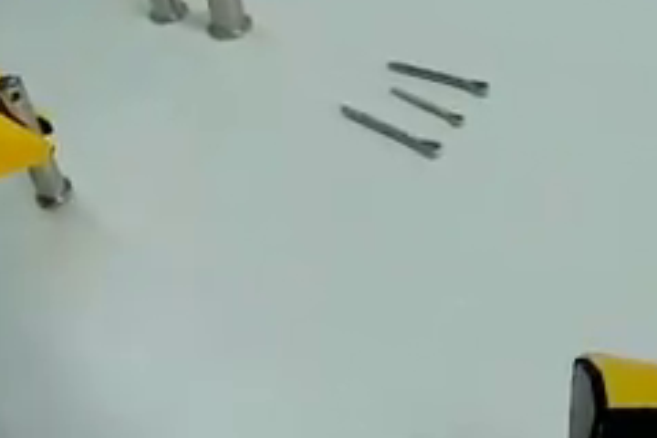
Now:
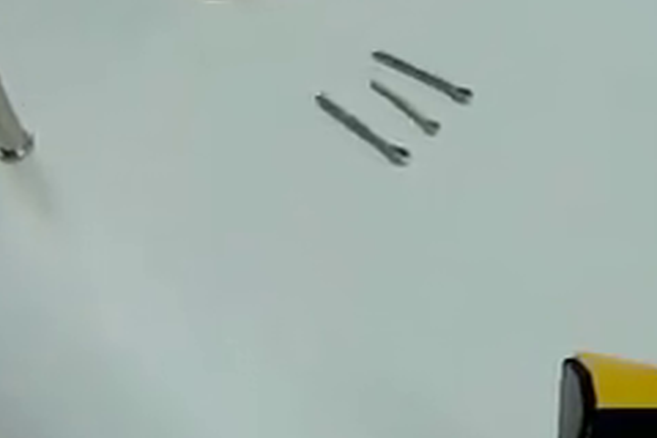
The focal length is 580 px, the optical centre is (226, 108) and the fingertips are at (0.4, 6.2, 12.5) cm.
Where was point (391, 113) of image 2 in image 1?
[413, 113]
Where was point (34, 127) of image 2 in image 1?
[69, 174]
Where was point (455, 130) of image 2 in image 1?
[477, 122]
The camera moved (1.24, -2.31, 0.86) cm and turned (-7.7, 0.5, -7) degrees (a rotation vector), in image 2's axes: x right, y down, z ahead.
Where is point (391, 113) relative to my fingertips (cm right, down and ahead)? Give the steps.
In image 1: (413, 113)
Lens distortion: small
Without the rotation = (413, 113) rotated by (7.7, -0.5, 7) degrees = (411, 58)
Parallax in y = 58 - 113 = -55 px
Pixels from centre = 58 - 108 = -50 px
Depth = (focal length · move down - pixels from centre · move ahead) / parallax = (580 · (-2.31) - (-50) · 0.86) / (-55) = (-1339.8 - (-43)) / (-55) = -1296.8 / (-55) = 23.6 cm
Right of the camera ≈ 6.9 cm
Down from the camera ≈ 0.2 cm
From the fingertips = (right, down, depth) - fingertips = (6.9, 0.2, 23.6) - (0.4, 6.2, 12.5) = (6.5, -6.0, 11.1) cm
Between the fingers? no
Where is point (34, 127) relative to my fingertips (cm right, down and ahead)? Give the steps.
In image 1: (69, 174)
Lens distortion: small
Without the rotation = (69, 174) rotated by (7.7, -0.5, 7) degrees = (62, 76)
Parallax in y = 76 - 127 = -51 px
Pixels from centre = 76 - 108 = -32 px
Depth = (focal length · move down - pixels from centre · move ahead) / parallax = (580 · (-2.31) - (-32) · 0.86) / (-51) = (-1339.8 - (-27.52)) / (-51) = -1312.28 / (-51) = 25.7 cm
Right of the camera ≈ -8.9 cm
Down from the camera ≈ 0.9 cm
From the fingertips = (right, down, depth) - fingertips = (-8.9, 0.9, 25.7) - (0.4, 6.2, 12.5) = (-9.3, -5.3, 13.2) cm
Between the fingers? no
